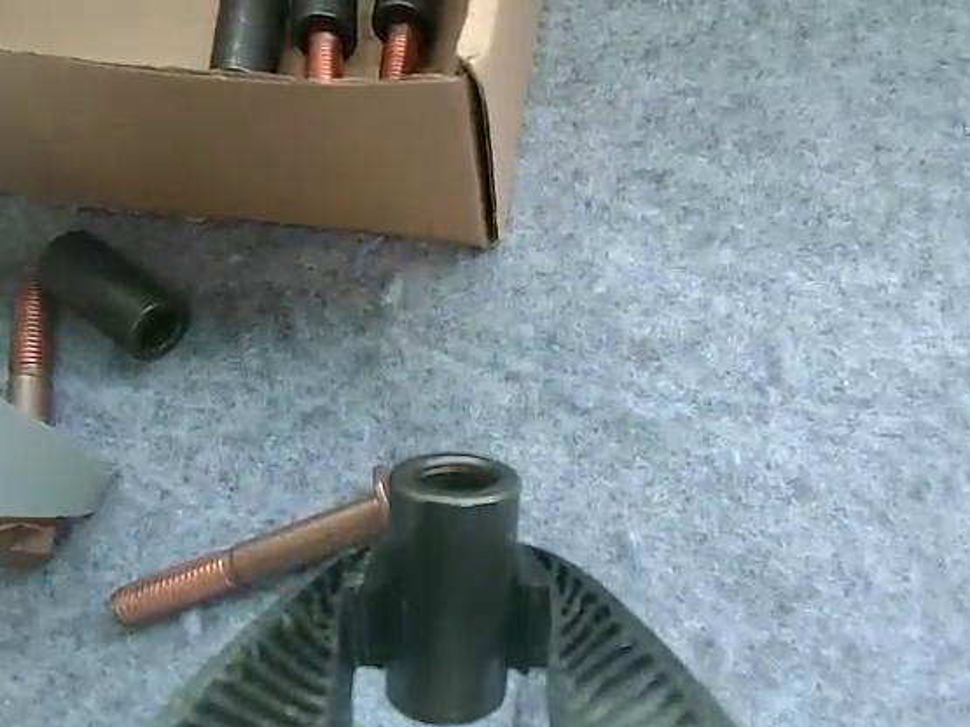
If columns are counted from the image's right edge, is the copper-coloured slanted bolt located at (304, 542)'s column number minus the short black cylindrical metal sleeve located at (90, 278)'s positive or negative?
negative
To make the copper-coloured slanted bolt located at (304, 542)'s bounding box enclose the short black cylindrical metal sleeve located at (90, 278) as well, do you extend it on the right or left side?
left
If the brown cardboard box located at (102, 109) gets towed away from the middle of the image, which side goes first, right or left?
left
